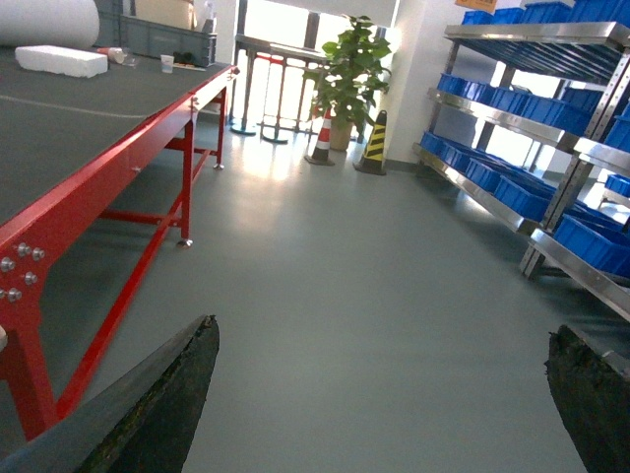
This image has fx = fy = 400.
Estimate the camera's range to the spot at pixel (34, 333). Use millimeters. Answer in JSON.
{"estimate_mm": 580}
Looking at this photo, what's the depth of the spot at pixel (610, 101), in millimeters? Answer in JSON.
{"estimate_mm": 2125}
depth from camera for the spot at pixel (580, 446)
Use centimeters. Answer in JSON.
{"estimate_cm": 8.0}
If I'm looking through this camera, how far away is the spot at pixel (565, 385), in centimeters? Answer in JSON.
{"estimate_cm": 8.6}
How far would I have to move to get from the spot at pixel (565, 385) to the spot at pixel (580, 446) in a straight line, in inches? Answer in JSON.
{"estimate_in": 0.5}
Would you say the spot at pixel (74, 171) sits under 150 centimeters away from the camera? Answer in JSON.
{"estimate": true}
